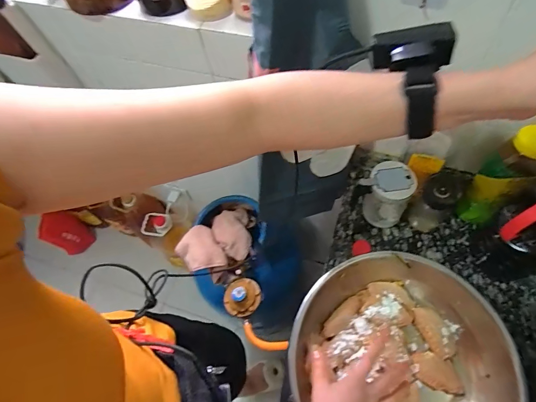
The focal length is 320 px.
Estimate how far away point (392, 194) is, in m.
0.567
